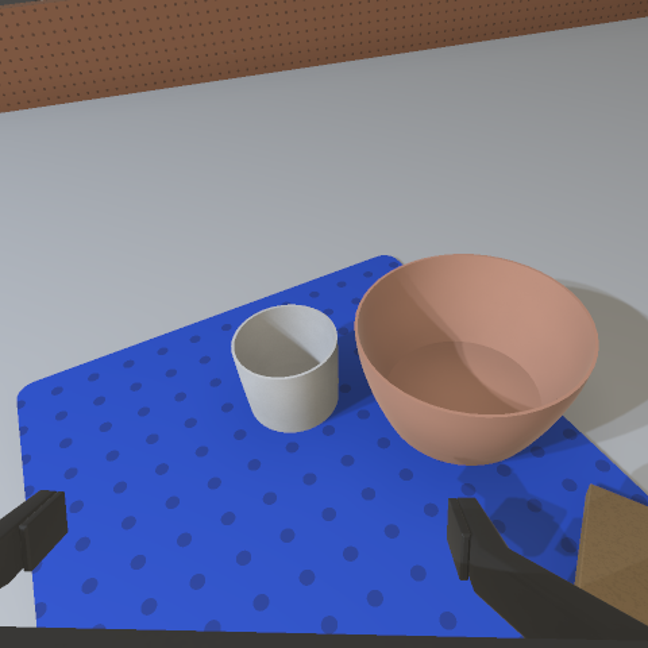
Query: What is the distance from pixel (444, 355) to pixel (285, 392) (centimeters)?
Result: About 10.3 cm
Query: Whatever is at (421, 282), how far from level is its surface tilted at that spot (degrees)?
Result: About 80°
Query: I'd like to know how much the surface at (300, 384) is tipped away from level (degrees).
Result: About 89°
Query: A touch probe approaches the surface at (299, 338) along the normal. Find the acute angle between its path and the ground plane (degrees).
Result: About 3°
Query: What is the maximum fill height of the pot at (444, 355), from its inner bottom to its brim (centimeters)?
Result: About 5.3 cm
